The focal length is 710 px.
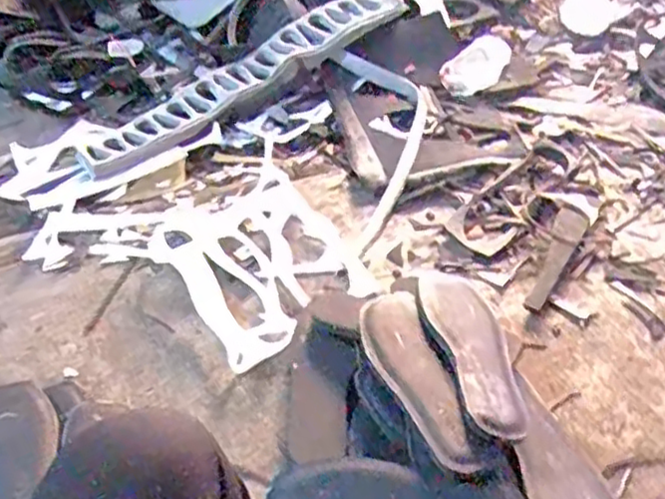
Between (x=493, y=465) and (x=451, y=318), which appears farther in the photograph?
(x=451, y=318)

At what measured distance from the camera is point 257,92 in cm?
138.1

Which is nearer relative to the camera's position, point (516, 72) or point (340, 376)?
point (340, 376)

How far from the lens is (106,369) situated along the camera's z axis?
0.880 metres

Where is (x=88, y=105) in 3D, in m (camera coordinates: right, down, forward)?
(-0.491, -0.289, 1.428)

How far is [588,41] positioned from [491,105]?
27.2cm

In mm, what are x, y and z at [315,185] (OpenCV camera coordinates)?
(-28, -105, 1159)

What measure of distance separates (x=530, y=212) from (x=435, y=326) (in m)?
0.335

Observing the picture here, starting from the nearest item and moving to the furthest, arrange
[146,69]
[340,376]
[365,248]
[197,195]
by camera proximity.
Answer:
1. [340,376]
2. [365,248]
3. [197,195]
4. [146,69]

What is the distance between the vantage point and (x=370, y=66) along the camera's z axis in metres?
1.403

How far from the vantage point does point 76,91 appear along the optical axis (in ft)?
4.732

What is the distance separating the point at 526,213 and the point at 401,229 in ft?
0.620

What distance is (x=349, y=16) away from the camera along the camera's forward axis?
1416mm

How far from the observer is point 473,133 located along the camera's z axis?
1221 millimetres

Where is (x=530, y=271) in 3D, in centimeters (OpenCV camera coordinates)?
(26.9, 3.0, 96.6)

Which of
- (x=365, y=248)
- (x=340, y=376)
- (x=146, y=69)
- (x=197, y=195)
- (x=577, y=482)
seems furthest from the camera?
(x=146, y=69)

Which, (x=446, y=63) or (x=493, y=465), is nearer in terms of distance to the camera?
(x=493, y=465)

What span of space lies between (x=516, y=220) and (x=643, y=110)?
1.216 ft

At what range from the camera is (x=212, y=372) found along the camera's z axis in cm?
88.5

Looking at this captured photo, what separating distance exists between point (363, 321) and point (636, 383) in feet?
1.075

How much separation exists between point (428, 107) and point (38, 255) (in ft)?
2.276

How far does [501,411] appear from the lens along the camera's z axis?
710mm

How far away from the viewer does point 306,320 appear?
2.958 ft
